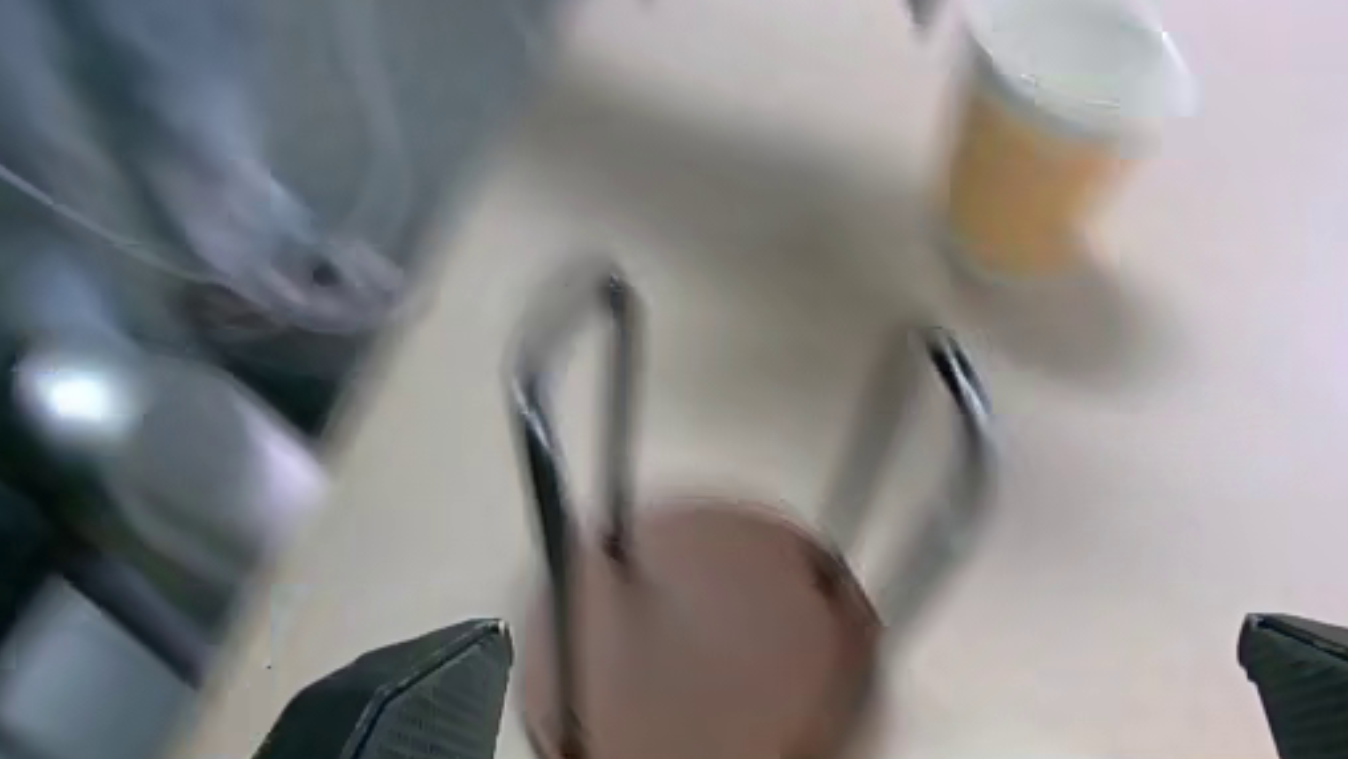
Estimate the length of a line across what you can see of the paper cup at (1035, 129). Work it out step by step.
Physical size: about 6.3 cm
Opposite edges: (960, 118), (1146, 146)
Size in the image = sqrt((1146 - 960)^2 + (146 - 118)^2) = 188 px
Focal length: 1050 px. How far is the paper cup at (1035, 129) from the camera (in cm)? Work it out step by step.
Distance from the camera = focal length * physical size / size in the image = 1050 * 6.3 / 188 = 35.2 cm
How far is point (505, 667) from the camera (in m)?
0.102
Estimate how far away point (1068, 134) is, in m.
0.339
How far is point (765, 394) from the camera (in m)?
0.357
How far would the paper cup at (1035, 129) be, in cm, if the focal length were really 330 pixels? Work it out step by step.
Distance from the camera = focal length * physical size / size in the image = 330 * 6.3 / 188 = 11.1 cm
